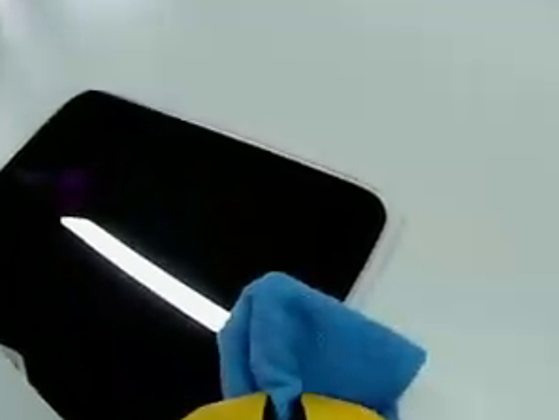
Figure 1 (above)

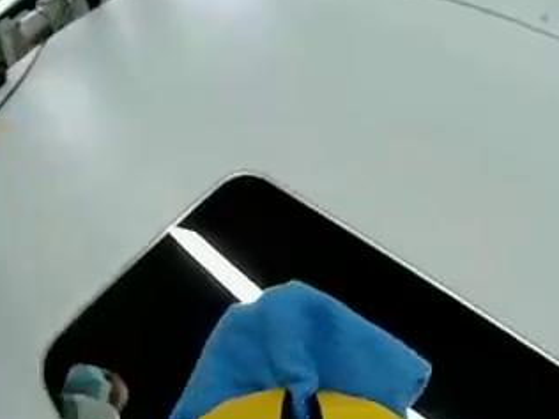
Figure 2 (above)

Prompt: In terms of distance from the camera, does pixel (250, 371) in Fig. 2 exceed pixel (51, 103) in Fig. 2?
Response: no

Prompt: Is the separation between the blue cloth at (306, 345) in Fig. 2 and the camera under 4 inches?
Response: no

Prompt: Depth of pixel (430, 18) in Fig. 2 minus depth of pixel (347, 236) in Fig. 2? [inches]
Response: 5.2 inches

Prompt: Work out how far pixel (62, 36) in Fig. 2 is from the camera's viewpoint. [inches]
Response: 20.7 inches

